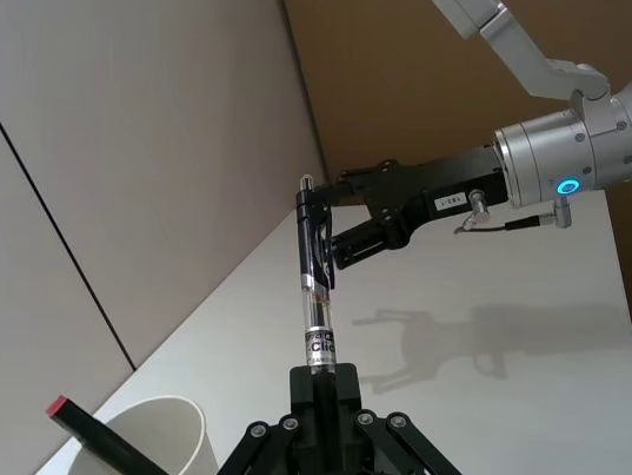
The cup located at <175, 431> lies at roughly 12.9 inches from the camera.
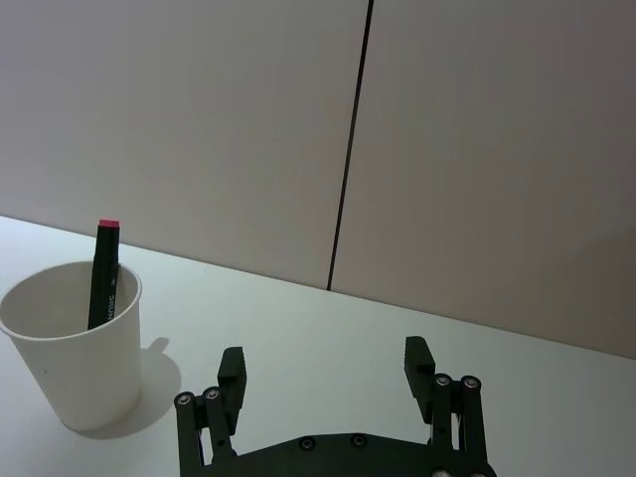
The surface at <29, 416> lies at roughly 12.6 inches from the camera.
